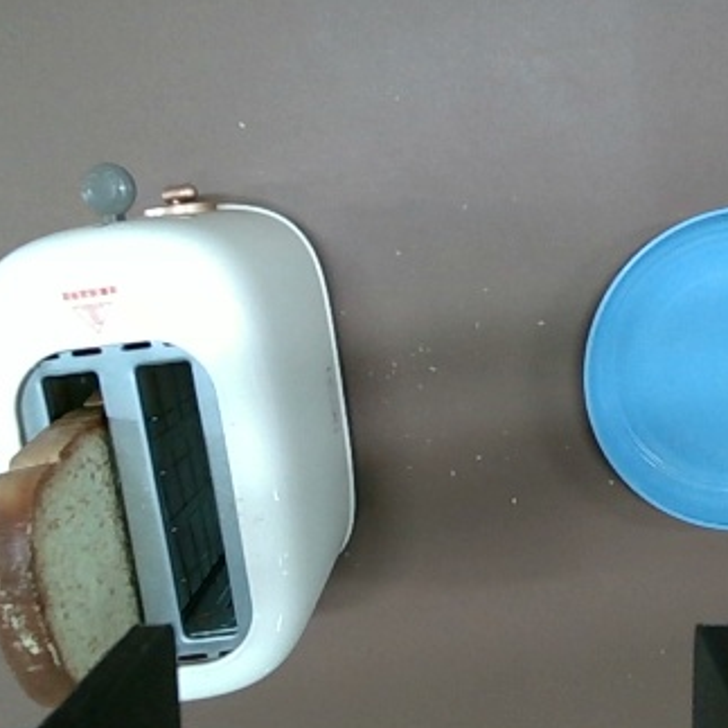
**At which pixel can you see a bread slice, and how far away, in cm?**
(59, 553), 33.9cm

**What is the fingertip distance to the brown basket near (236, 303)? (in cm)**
No brown basket visible.

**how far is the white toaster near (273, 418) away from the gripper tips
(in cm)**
24.3

